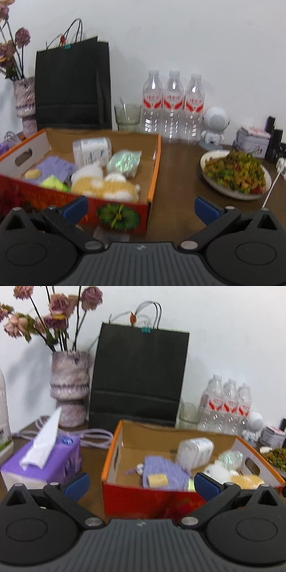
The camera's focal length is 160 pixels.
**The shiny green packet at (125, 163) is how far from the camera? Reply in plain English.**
305 mm or so.

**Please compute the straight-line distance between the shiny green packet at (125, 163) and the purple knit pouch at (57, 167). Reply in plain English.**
My estimate is 153 mm.

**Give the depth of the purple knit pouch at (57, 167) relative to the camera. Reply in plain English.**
The purple knit pouch at (57, 167) sits about 320 mm away.

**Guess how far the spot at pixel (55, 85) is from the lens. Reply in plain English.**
Its depth is about 447 mm.

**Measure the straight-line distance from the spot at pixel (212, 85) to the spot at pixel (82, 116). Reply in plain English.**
Estimated: 421 mm.

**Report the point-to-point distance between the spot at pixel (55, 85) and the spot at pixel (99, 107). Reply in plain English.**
Roughly 178 mm.

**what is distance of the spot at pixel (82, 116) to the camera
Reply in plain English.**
Roughly 467 mm.

